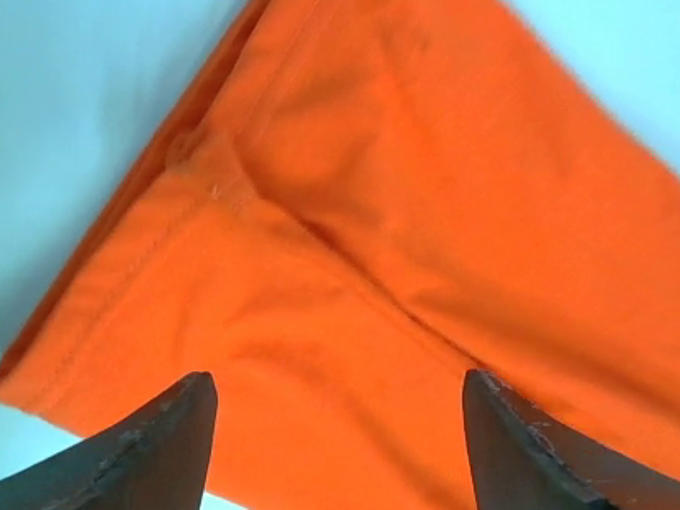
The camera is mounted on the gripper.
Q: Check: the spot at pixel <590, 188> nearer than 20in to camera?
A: yes
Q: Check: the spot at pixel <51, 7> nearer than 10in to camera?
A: yes
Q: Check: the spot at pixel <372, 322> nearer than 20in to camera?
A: yes
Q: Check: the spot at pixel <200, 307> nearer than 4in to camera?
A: no
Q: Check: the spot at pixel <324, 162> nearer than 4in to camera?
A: no
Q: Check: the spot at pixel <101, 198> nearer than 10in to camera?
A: yes
